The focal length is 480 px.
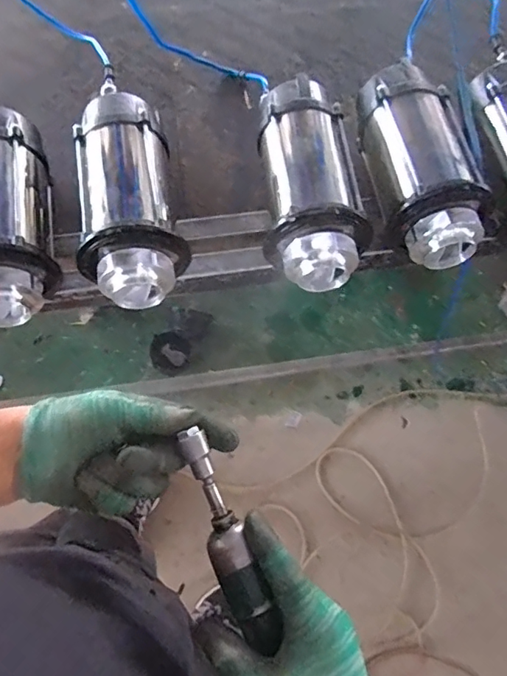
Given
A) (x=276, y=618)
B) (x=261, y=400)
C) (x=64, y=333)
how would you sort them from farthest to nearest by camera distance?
(x=261, y=400) → (x=64, y=333) → (x=276, y=618)

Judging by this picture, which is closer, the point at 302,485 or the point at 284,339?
the point at 302,485

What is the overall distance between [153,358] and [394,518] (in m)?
0.841

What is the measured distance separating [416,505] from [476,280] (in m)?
0.778

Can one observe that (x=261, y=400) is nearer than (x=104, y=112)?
No

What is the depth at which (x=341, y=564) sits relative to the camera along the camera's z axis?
134.1 centimetres

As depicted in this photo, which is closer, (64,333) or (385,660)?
(385,660)

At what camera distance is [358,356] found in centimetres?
133.4

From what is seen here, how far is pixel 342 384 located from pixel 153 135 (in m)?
1.056

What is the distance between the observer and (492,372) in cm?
151.9

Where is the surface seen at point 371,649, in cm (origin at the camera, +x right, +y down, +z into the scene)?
(30.5, 80.8, 125.4)

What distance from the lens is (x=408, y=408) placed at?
1.521 m

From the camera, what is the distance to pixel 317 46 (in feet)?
3.087

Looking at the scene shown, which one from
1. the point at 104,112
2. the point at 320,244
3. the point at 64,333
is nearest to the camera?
the point at 320,244

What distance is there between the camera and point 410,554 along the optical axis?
4.281ft

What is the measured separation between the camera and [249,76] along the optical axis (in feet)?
2.674

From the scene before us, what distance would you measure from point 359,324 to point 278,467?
2.060 feet

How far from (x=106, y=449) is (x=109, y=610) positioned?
11.3 centimetres

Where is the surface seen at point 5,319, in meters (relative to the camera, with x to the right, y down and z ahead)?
(-0.325, -0.024, 0.633)

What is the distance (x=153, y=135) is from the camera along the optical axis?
2.211 ft

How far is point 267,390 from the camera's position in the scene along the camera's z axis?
1.735m

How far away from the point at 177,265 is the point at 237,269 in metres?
0.098

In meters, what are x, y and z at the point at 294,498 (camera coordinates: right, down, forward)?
(0.119, 0.470, 1.410)
